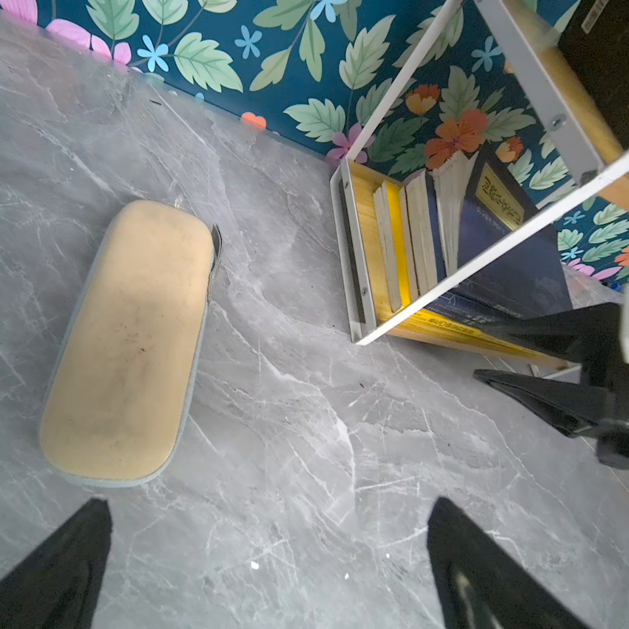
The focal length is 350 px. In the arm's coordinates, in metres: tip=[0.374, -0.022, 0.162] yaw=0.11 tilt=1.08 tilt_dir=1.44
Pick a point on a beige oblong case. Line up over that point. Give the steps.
Beige oblong case: at (122, 381)
Spot straight below the gripper: (164, 542)
Offset right in the image ~ -0.043 m
Offset up in the image ~ 0.069 m
Image right, in the arm's axes = (cos(yaw), sin(yaw)) = (cos(0.11), sin(0.11)) = (0.994, 0.110)
Image up, in the arm's axes = (-sin(yaw), cos(yaw)) = (-0.110, 0.994)
Move = offset right * image right + offset up * image up = -0.043 * (0.994, 0.110) + 0.069 * (-0.110, 0.994) = (-0.050, 0.064) m
Target = tip + move = (0.374, -0.022) + (-0.050, 0.064) = (0.324, 0.042) m
Distance to move = sqrt((-0.050)**2 + 0.064**2) = 0.081 m
Already lined up (within 0.02 m)? 0.081 >= 0.02, so no
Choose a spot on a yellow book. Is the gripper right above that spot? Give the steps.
Yellow book: at (392, 188)
Spot straight below the gripper: (164, 542)
Offset right in the image ~ 0.178 m
Offset up in the image ~ 0.302 m
Image right, in the arm's axes = (cos(yaw), sin(yaw)) = (cos(0.11), sin(0.11)) = (0.994, 0.110)
Image up, in the arm's axes = (-sin(yaw), cos(yaw)) = (-0.110, 0.994)
Move = offset right * image right + offset up * image up = 0.178 * (0.994, 0.110) + 0.302 * (-0.110, 0.994) = (0.144, 0.320) m
Target = tip + move = (0.374, -0.022) + (0.144, 0.320) = (0.518, 0.298) m
Distance to move = sqrt(0.144**2 + 0.320**2) = 0.351 m
Lined up (within 0.02 m)? 0.351 >= 0.02, so no
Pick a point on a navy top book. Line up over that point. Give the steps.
Navy top book: at (521, 284)
Spot straight below the gripper: (164, 542)
Offset right in the image ~ 0.295 m
Offset up in the image ~ 0.202 m
Image right, in the arm's axes = (cos(yaw), sin(yaw)) = (cos(0.11), sin(0.11)) = (0.994, 0.110)
Image up, in the arm's axes = (-sin(yaw), cos(yaw)) = (-0.110, 0.994)
Move = offset right * image right + offset up * image up = 0.295 * (0.994, 0.110) + 0.202 * (-0.110, 0.994) = (0.271, 0.233) m
Target = tip + move = (0.374, -0.022) + (0.271, 0.233) = (0.645, 0.211) m
Distance to move = sqrt(0.271**2 + 0.233**2) = 0.357 m
Already lined up (within 0.02 m)? 0.357 >= 0.02, so no
